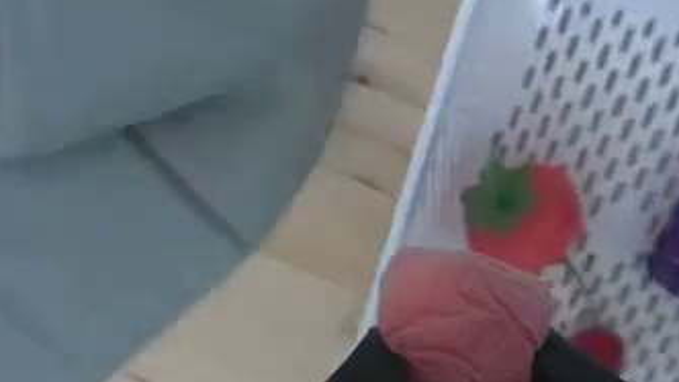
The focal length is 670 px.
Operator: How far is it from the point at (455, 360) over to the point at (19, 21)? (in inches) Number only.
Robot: 7.6
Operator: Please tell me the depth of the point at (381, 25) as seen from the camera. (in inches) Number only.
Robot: 9.6
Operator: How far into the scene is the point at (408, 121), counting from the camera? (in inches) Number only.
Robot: 9.8
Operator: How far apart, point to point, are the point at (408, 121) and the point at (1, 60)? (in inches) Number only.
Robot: 5.5
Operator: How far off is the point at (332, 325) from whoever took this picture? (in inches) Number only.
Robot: 10.8
